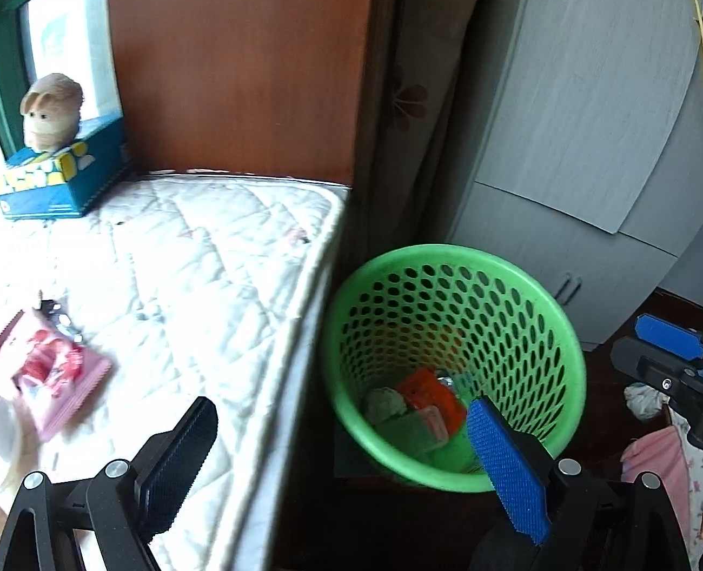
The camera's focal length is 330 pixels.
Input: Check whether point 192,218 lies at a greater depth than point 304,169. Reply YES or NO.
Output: NO.
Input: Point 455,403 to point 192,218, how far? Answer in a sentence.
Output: From point 455,403 to point 192,218 it is 17.2 inches.
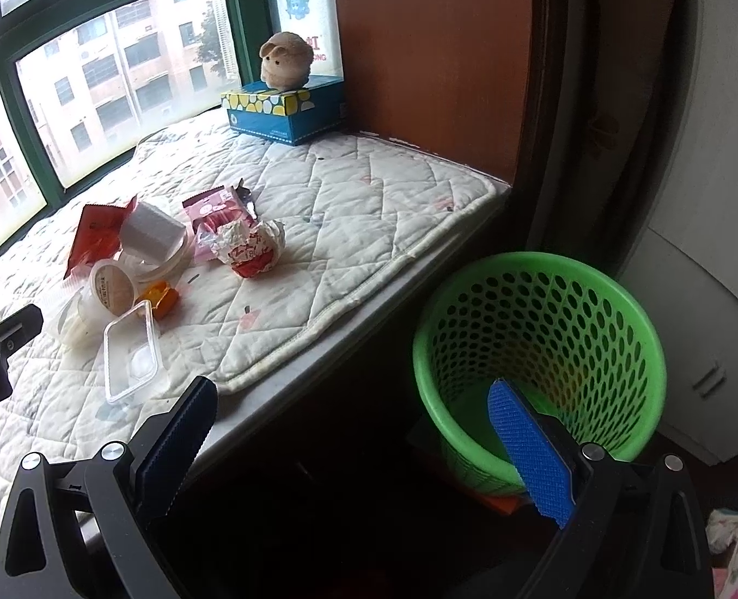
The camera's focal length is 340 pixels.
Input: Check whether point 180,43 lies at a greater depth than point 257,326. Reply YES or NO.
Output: YES.
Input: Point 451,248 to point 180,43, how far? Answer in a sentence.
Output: From point 451,248 to point 180,43 it is 32.7 inches.
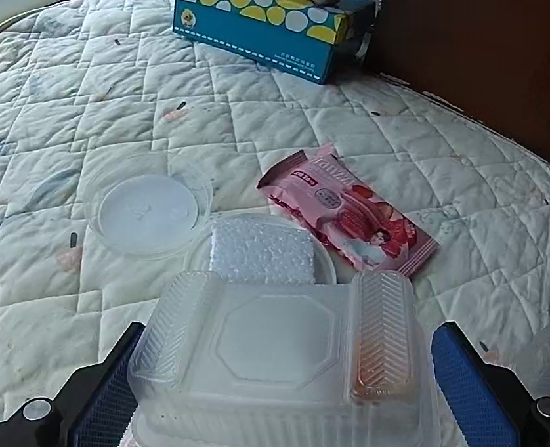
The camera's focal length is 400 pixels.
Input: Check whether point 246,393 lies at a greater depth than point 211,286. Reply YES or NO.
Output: NO.
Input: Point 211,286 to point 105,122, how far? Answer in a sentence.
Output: From point 211,286 to point 105,122 it is 11.3 inches.
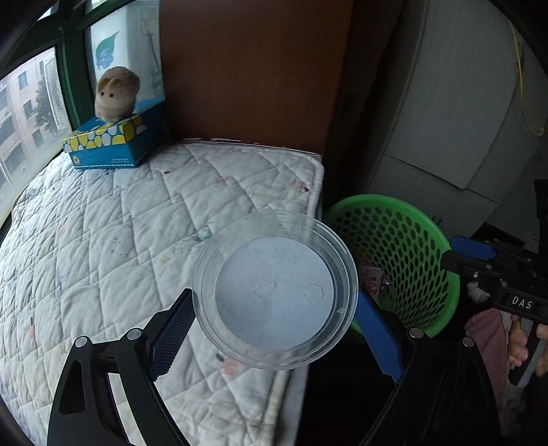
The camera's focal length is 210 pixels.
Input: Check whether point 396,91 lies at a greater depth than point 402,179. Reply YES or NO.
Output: NO.
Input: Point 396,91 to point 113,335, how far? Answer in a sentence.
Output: From point 396,91 to point 113,335 it is 29.2 inches.
